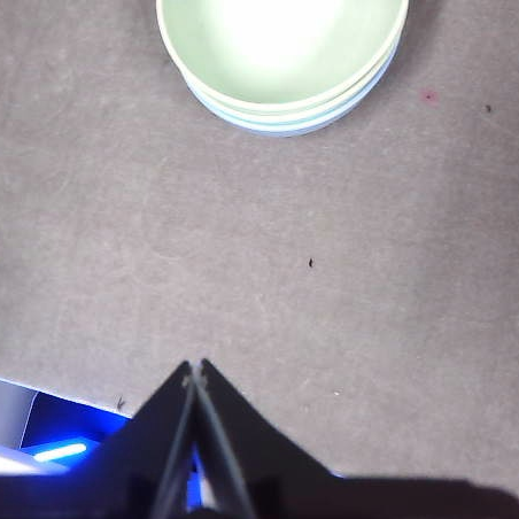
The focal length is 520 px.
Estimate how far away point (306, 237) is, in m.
0.35
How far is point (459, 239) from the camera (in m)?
0.33
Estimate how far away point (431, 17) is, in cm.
34.8
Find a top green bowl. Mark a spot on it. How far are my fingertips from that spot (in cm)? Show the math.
Where the fingertips would meet: at (195, 373), depth ≈ 13.4 cm
Top green bowl: at (264, 56), depth ≈ 36.5 cm
Forward = object depth − fingertip depth = 36.5 − 13.4 = 23.1 cm
Right of the fingertips ≈ 4.8 cm
Down from the fingertips ≈ -17.9 cm
Straight-line distance = √(forward² + right² + down²) = √(23.1² + 4.8² + (-17.9)²) = 29.6 cm
